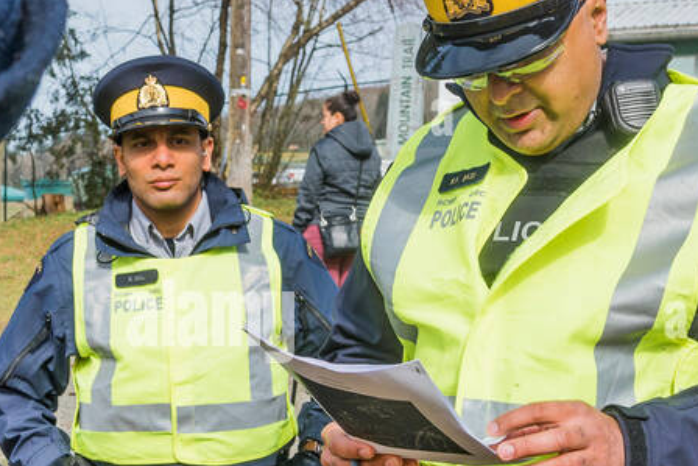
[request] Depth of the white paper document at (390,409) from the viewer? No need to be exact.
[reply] about 1.5 m
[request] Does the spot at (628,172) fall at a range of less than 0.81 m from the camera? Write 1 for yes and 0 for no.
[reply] 0
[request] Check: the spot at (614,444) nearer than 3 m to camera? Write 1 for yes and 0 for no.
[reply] 1
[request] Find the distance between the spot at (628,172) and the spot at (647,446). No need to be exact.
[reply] about 0.3 m
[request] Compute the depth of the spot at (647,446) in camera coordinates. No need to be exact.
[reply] about 1.6 m
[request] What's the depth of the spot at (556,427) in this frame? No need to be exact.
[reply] about 1.5 m
